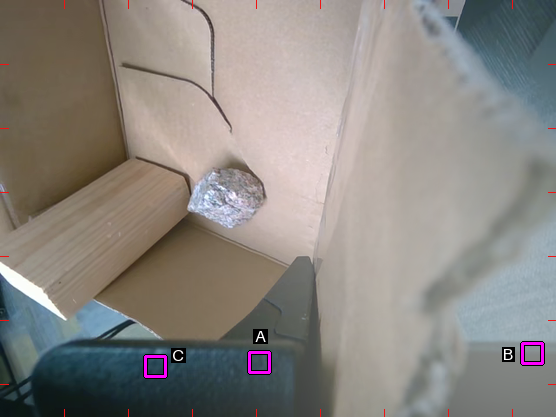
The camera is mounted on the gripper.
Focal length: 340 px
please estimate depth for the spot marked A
About 3.2 cm from the camera.

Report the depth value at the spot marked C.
It's 3.2 cm away.

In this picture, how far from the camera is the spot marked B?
Maybe 3.4 cm.

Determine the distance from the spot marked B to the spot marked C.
Close to 3.8 cm.

